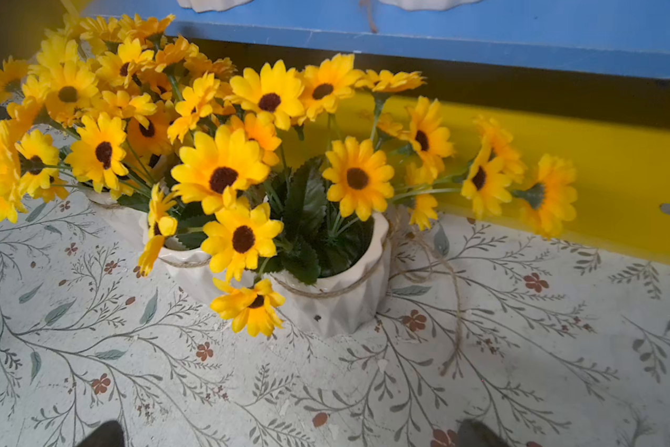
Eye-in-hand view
Query: To point the jaws dead-on at the blue board near (517, 30), how much should they move horizontally and vertically in the gripper's own frame? Measure in mm. Roughly is fine. Digits only. Count right and up as positive.
Result: [112, 96]
Query: Work out how far the blue board near (517, 30) is from the camera's viewpoint. Measure in mm. Roughly is fine. Digits only.
Result: 183
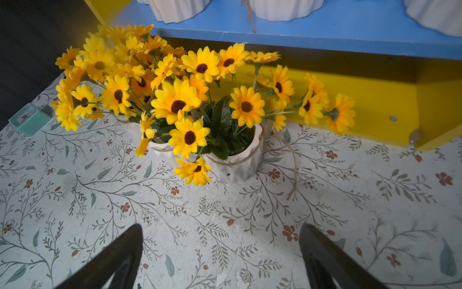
Query: Work out how far the floor pot near (235, 165) is from the camera's viewpoint. Measure in mm. Roughly is fine. Digits only.
Result: 202
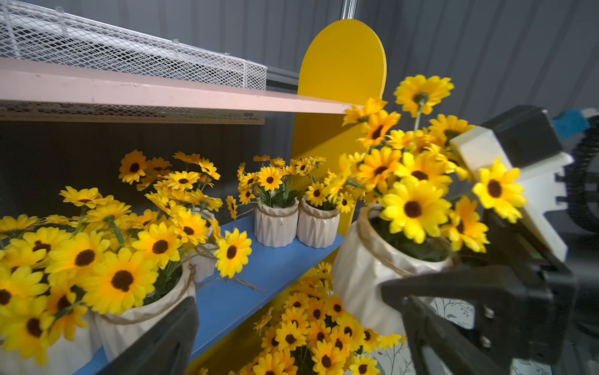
Query: Work out how far the tilted pot near (365, 269) is from the camera's viewpoint. Measure in mm. Roughly is fine. Digits only.
Result: 157
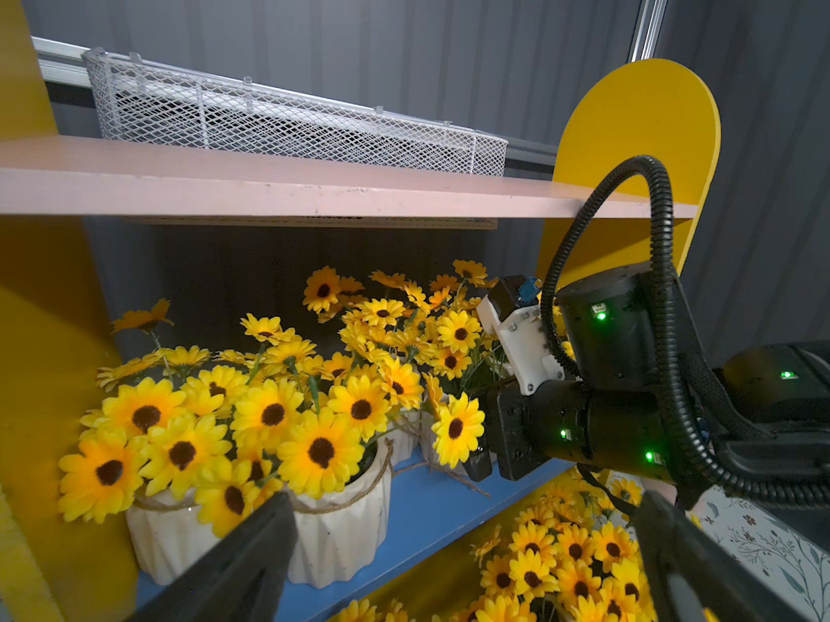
Query: Work out how far the shelves near (639, 134) is from the camera's viewpoint. Measure in mm. Roughly is fine. Digits only.
Result: 399
